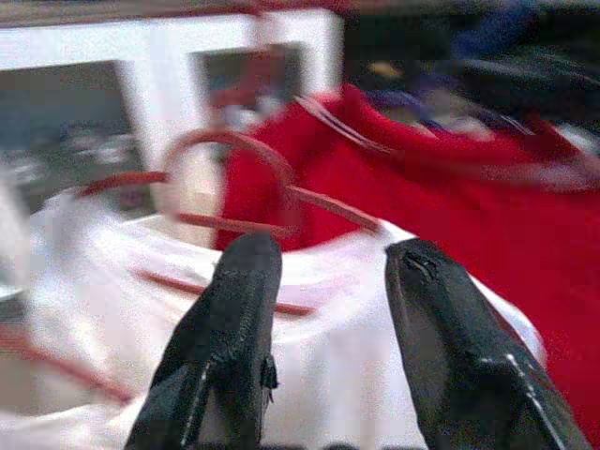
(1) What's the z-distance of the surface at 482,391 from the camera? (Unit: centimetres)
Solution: 6.1
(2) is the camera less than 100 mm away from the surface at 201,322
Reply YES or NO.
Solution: YES
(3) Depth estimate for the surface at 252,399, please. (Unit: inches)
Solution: 2.6
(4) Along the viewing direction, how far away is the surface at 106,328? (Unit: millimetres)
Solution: 287
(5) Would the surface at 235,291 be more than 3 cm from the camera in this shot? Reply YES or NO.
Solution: YES
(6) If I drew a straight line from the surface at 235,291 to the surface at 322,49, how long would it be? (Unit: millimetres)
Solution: 819
